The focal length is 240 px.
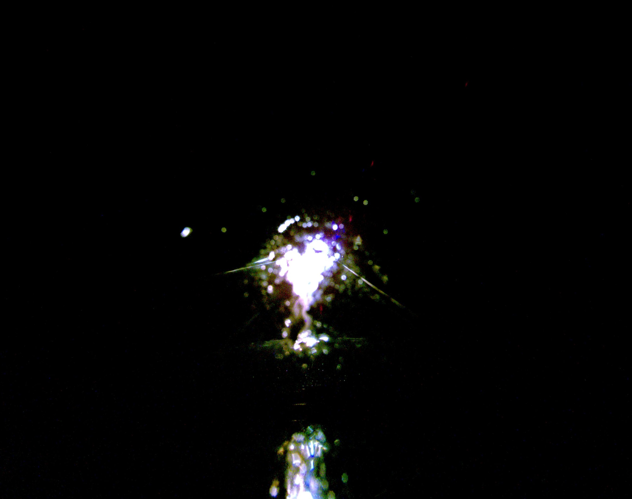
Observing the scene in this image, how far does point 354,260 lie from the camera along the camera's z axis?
29.1 meters

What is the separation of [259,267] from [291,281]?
1193 cm

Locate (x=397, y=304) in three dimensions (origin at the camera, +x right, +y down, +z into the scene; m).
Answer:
(2.14, 1.54, 6.56)

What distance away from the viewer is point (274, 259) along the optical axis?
3743cm

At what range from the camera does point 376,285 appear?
9594 mm

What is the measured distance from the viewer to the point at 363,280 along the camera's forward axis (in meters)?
11.7

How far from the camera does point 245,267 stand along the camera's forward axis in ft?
74.3

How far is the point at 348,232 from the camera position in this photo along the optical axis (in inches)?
967

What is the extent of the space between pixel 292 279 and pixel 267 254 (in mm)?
22738

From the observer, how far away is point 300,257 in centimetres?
3402

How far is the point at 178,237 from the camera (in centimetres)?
7751

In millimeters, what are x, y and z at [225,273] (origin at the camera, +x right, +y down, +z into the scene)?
(-7137, 1909, 17717)

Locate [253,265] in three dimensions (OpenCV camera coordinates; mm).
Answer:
(-7219, 1868, 25474)

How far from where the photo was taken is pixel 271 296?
7.70m
